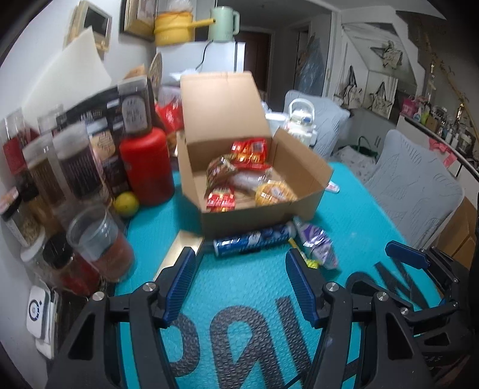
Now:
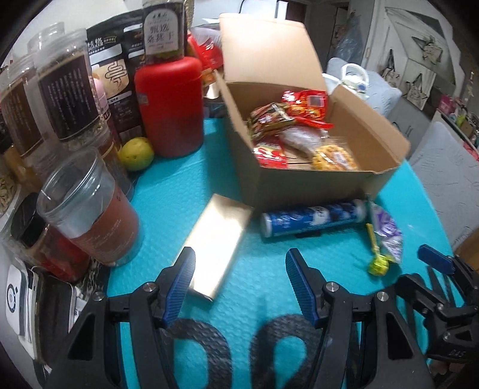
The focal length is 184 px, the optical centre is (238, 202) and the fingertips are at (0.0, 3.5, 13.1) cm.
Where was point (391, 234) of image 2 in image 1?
[319, 244]
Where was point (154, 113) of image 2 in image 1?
[136, 176]
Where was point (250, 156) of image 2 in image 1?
[196, 206]
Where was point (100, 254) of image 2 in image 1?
[109, 273]
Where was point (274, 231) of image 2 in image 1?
[220, 252]
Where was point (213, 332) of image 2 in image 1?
[184, 318]
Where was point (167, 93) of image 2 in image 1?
[143, 162]
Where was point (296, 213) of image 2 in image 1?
[236, 238]
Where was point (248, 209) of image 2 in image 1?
[201, 239]
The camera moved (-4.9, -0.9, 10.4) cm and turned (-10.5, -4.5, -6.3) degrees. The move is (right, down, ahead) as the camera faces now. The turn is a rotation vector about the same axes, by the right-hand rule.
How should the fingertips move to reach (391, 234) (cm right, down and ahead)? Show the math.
Match in image 1: (319, 244)
Lens distortion: too large to triangulate
Depth by eye ≈ 18.1 cm
Right of the camera ≈ 20.5 cm
Down from the camera ≈ 4.3 cm
From the fingertips = (right, down, depth) - fingertips = (20.5, 4.3, 18.1) - (0.0, 3.5, 13.1) = (20.5, 0.8, 5.0) cm
Between the fingers? no
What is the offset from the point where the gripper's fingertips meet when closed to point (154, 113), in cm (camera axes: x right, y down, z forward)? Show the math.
Match in image 1: (136, 176)
Lens distortion: too large to triangulate
Depth by eye ≈ 21.2 cm
Right of the camera ≈ -11.6 cm
Down from the camera ≈ -12.3 cm
From the fingertips = (right, down, depth) - fingertips = (-11.6, -12.3, 21.2) - (0.0, 3.5, 13.1) = (-11.6, -15.8, 8.1) cm
Between the fingers? no
